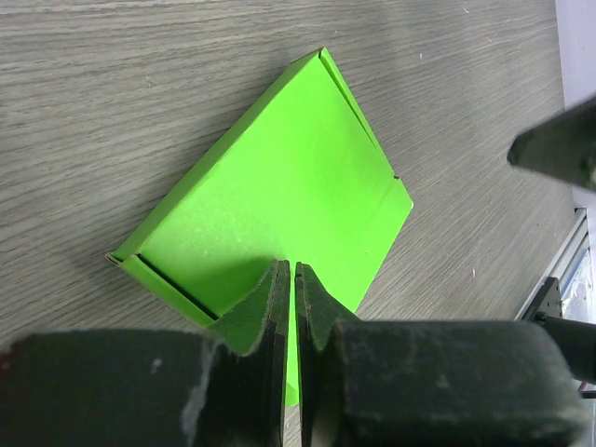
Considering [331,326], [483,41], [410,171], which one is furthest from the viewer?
[483,41]

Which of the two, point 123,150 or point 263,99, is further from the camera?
point 263,99

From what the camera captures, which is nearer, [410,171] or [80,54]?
[80,54]

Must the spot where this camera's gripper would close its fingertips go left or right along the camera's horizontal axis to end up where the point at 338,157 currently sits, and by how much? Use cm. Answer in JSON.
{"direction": "right", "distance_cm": 2.2}

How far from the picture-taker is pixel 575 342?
1.216 feet

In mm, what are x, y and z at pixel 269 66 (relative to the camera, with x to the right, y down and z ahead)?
(-15, -79, 181)

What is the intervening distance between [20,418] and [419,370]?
0.108 feet

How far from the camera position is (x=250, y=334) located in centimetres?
7.6

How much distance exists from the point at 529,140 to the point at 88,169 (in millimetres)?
170

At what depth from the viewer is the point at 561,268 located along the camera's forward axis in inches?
20.30

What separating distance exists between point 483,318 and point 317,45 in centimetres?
29.1

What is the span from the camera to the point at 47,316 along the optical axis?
12.2 centimetres

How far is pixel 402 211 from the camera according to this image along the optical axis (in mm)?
211

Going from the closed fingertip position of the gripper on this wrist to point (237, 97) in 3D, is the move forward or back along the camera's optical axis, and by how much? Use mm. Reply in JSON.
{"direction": "forward", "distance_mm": 20}

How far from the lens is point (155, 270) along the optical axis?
12.3cm

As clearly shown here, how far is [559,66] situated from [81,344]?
649 mm

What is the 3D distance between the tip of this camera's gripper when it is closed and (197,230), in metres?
0.041

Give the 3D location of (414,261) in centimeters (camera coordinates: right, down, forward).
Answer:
(8.5, 2.6, 26.8)

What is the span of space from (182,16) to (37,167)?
0.084 meters

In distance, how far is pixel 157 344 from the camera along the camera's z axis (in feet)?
0.108

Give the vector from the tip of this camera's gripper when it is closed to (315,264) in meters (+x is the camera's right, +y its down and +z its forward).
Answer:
(0.011, 0.000, 0.019)

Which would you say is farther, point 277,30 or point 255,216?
point 277,30

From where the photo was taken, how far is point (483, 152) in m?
0.344

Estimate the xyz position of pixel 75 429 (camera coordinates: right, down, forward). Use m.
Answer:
(-0.017, 0.016, 0.028)

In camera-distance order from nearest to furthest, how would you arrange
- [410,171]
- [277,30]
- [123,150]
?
1. [123,150]
2. [277,30]
3. [410,171]

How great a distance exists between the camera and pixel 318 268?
0.169m

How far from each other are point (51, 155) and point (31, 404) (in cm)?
11.8
